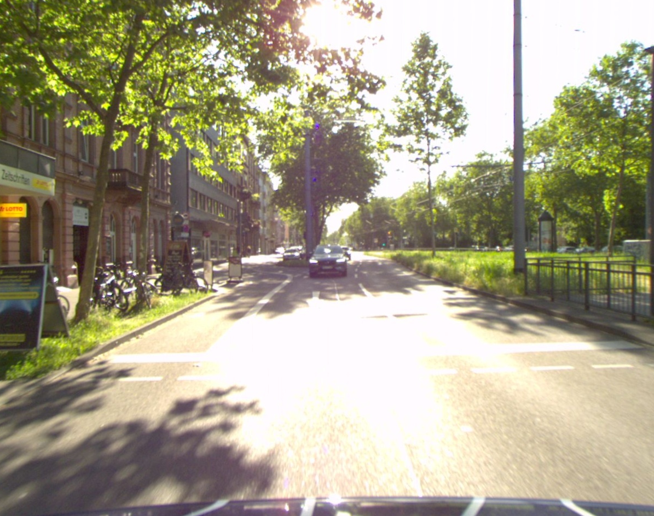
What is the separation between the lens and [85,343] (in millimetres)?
8410

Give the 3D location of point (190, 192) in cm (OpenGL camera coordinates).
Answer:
(-1056, 507, -3779)

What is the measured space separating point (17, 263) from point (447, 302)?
13.6m

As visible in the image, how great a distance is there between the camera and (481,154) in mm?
78355

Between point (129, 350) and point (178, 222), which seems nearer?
point (129, 350)

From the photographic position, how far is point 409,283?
76.6 ft

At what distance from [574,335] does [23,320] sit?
29.7 feet

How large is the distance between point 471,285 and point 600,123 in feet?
53.1

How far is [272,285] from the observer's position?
2135 centimetres

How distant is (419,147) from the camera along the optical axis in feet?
102

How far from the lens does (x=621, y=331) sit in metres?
9.15

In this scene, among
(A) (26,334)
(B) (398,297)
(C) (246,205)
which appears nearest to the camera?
(A) (26,334)

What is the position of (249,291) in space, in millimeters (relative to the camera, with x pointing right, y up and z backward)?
(-3006, -1265, -19101)

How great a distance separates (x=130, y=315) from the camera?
12.5 m

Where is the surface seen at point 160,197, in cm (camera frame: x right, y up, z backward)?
(-975, 357, -2860)

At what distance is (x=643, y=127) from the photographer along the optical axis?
999 inches

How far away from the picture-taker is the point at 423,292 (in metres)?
18.6

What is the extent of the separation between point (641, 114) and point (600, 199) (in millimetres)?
29393

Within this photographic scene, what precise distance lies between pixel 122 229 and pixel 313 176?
20.9m

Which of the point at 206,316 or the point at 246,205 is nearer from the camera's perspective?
the point at 206,316

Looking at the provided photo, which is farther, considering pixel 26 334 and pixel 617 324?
pixel 617 324

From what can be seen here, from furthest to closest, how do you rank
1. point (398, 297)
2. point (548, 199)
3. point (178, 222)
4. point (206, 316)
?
point (548, 199), point (178, 222), point (398, 297), point (206, 316)

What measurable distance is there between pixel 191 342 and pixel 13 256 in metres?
9.86
